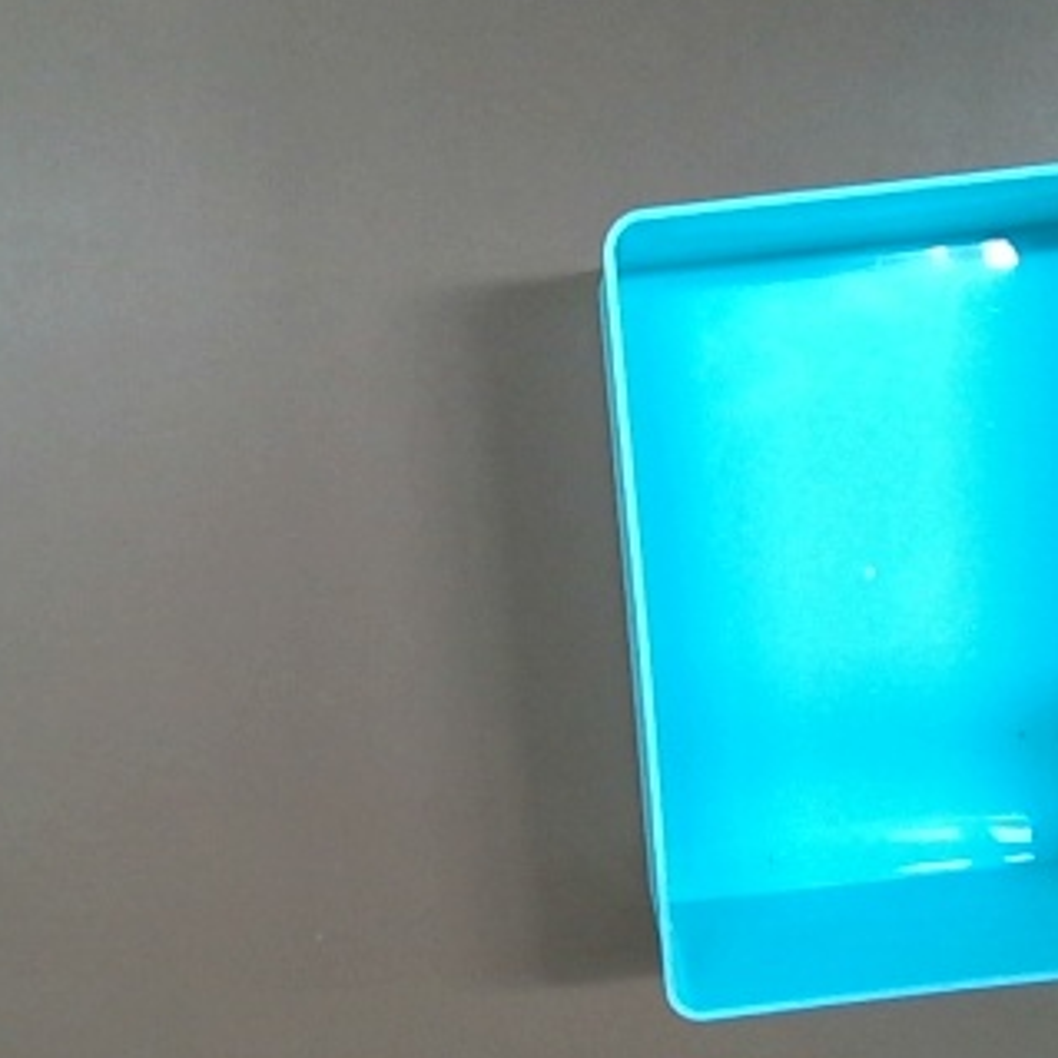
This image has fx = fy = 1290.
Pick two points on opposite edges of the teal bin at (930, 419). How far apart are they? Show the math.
True size ≈ 32.7 cm
Edge pixels: (922, 180), (990, 986)
Apparent size = √((990 − 922)² + (986 − 180)²) = 809 px
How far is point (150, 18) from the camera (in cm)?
55.6
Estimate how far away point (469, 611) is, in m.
0.603
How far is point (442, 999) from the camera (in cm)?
63.8
